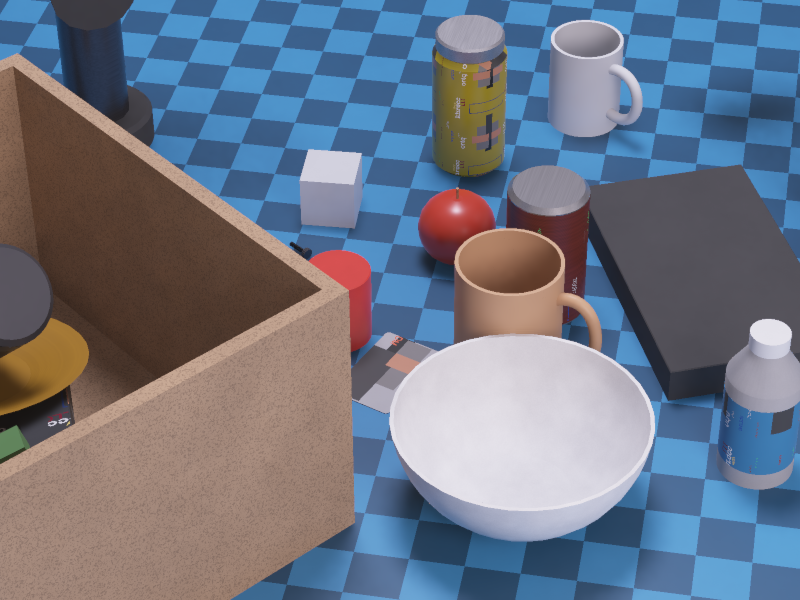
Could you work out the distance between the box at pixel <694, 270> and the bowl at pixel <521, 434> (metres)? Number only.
0.23
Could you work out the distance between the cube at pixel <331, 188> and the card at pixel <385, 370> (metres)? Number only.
0.20
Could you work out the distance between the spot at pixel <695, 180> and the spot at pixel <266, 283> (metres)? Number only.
0.51
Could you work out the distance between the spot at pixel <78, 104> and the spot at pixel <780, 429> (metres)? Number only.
0.58
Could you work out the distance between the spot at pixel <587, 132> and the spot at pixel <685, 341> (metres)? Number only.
0.33
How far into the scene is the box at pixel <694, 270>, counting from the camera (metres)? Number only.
1.87
